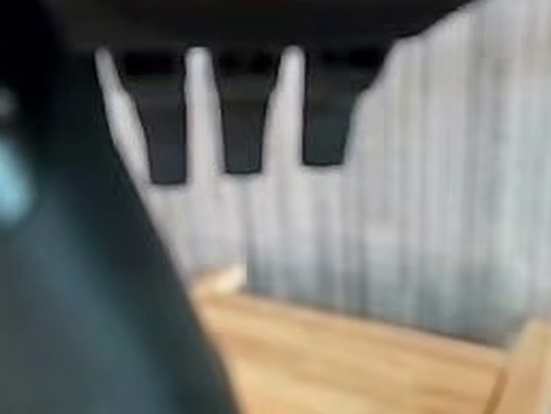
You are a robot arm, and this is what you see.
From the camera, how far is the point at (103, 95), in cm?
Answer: 7.7 cm
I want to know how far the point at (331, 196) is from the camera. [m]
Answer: 0.827 m
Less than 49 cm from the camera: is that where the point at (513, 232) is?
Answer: Nope
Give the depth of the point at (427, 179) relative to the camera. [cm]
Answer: 74.0 cm
